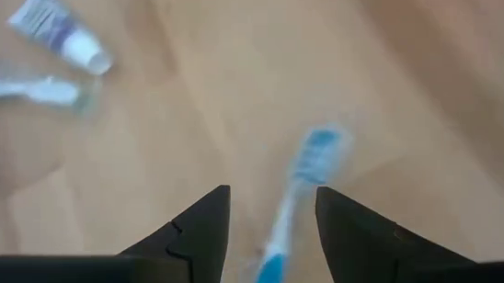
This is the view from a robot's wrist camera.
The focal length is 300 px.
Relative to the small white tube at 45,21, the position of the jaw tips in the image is lower.
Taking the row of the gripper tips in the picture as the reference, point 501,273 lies below it.
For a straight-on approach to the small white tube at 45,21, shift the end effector 14.3cm left and 6.4cm up.
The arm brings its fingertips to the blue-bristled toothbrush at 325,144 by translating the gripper 2.8cm right, 0.1cm up and 5.2cm forward.
